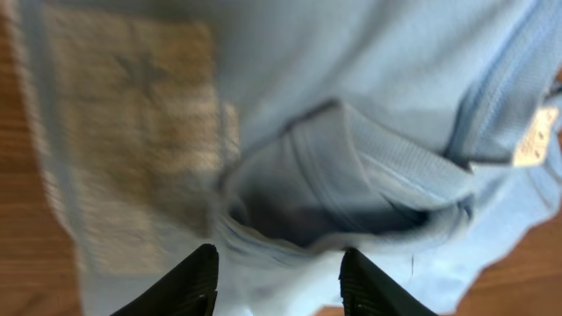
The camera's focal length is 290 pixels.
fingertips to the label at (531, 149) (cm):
12
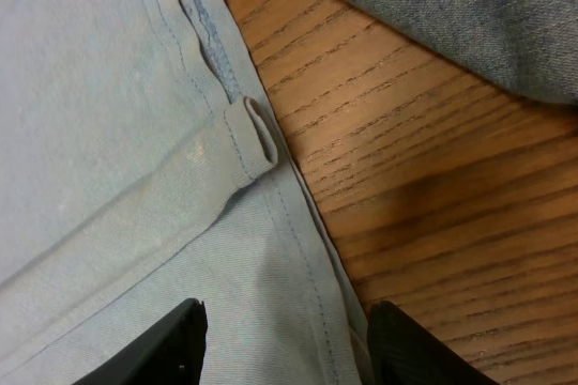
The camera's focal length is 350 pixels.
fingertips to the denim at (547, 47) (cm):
10
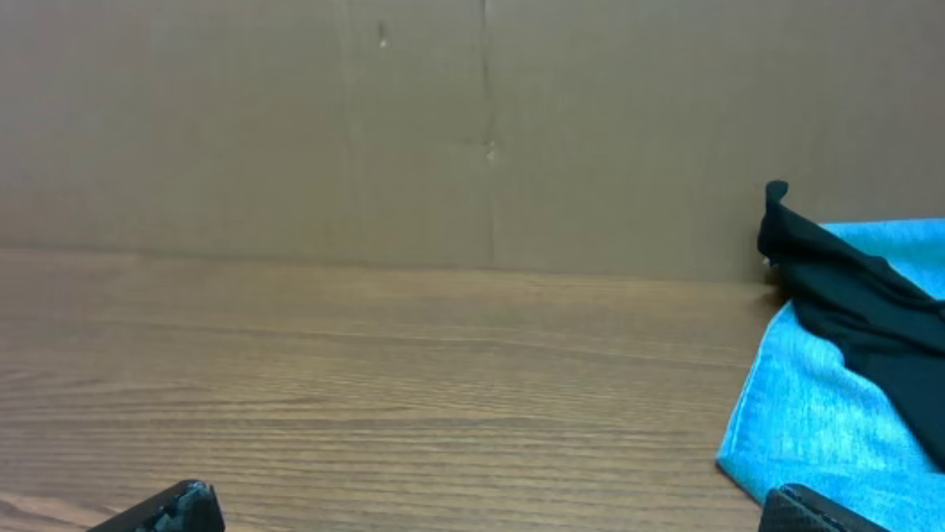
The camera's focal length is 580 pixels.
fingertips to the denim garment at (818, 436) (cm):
35
